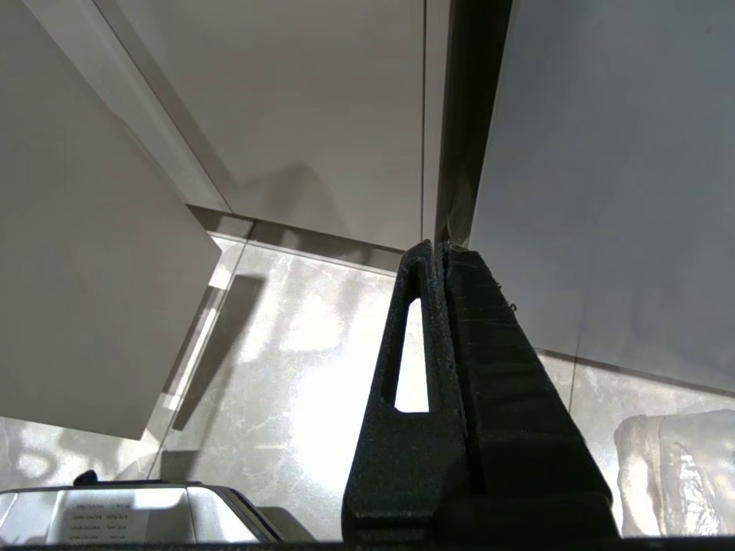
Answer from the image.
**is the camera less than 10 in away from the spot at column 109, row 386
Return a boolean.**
False

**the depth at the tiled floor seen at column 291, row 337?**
Approximately 814 mm

